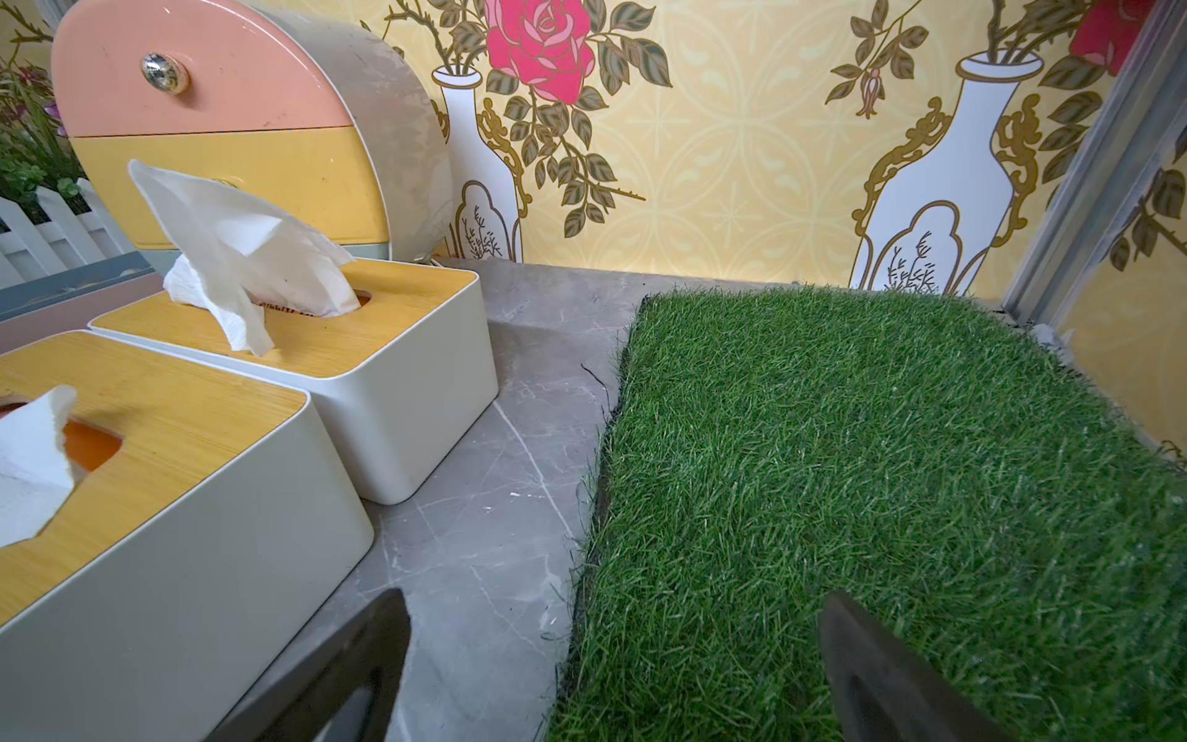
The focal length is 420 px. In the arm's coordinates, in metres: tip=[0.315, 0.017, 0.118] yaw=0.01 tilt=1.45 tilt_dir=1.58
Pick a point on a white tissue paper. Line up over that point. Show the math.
White tissue paper: pixel (253, 258)
Going straight down, the gripper lands: below the picture
Offset right in the picture: about -0.184 m
Offset up in the picture: about 0.155 m
Picture right, in the arm's axes = (cos(yaw), sin(yaw)) = (cos(0.01), sin(0.01)) = (1.000, 0.010)
Picture up, in the arm's axes = (-sin(yaw), cos(yaw)) = (-0.010, 1.000)
Move = offset right * picture right + offset up * picture up = -0.184 * (1.000, 0.010) + 0.155 * (-0.010, 1.000) = (-0.186, 0.153) m
Goal = tip + move = (0.315, 0.017) + (-0.186, 0.153) = (0.129, 0.170) m
Length of the move = sqrt((-0.186)^2 + 0.153^2) = 0.241 m
Lined up to begin with (within 0.02 m)? 0.241 >= 0.02, so no
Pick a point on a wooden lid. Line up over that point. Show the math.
Wooden lid: pixel (187, 413)
Going straight down, the gripper lands: below the picture
Offset right in the picture: about -0.192 m
Offset up in the picture: about 0.094 m
Picture right, in the arm's axes = (cos(yaw), sin(yaw)) = (cos(0.01), sin(0.01)) = (1.000, 0.010)
Picture up, in the arm's axes = (-sin(yaw), cos(yaw)) = (-0.010, 1.000)
Move = offset right * picture right + offset up * picture up = -0.192 * (1.000, 0.010) + 0.094 * (-0.010, 1.000) = (-0.193, 0.092) m
Goal = tip + move = (0.315, 0.017) + (-0.193, 0.092) = (0.122, 0.109) m
Length of the move = sqrt((-0.193)^2 + 0.092^2) = 0.214 m
Lined up to begin with (within 0.02 m)? 0.214 >= 0.02, so no
